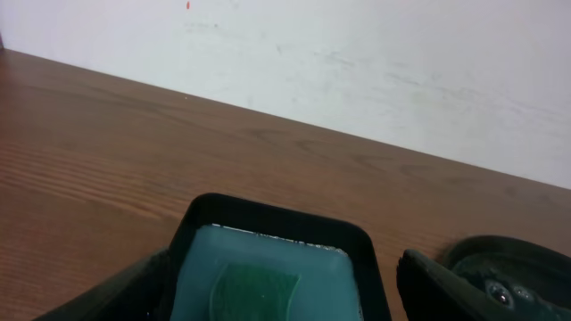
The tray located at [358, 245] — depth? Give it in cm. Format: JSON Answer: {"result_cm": 30.8}
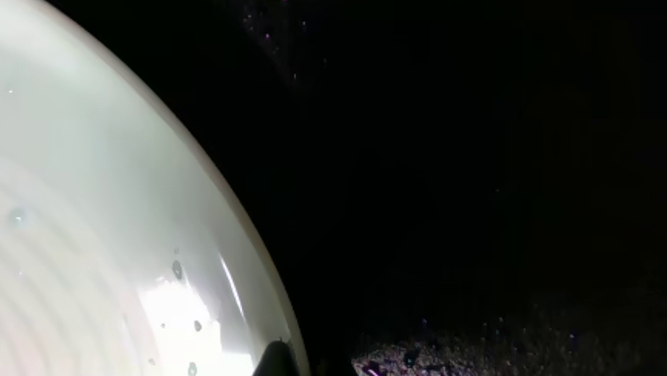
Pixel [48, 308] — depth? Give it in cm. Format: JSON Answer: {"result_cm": 10.1}
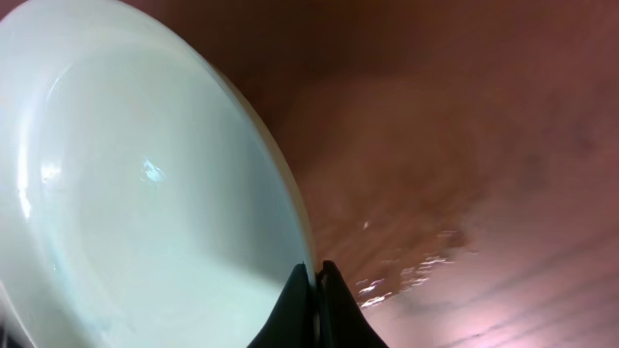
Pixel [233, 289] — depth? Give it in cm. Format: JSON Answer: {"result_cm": 10.1}
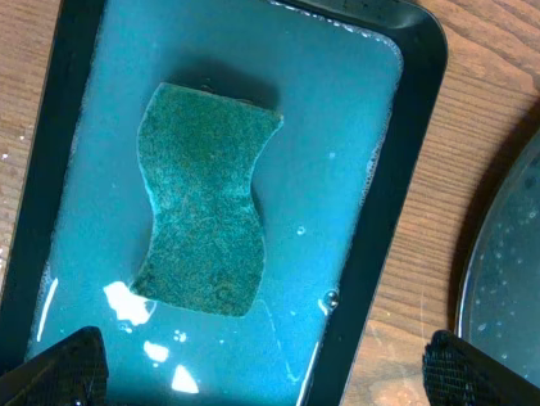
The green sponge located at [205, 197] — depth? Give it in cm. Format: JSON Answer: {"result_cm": 22.0}
